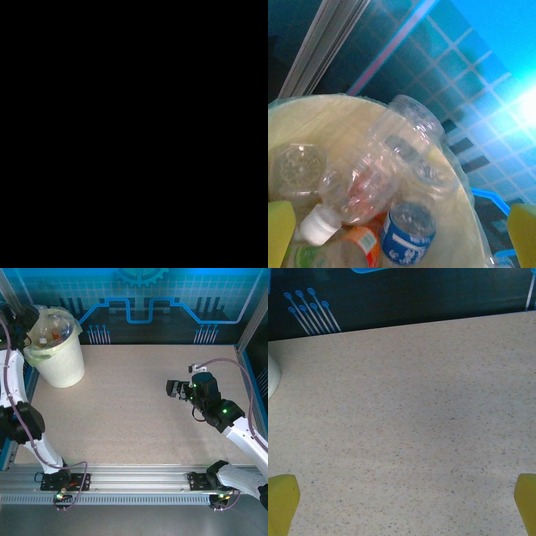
How far should the hand move laterally to line up with the liner at (459,184)? Answer in a sentence.
=> Measured left/right from the fingertips, the liner at (459,184) sits 7.2 cm to the right.
How far into the scene is the liner at (459,184), counting from the camera? Answer in a sentence.
=> In camera coordinates, the liner at (459,184) has a depth of 26.7 cm.
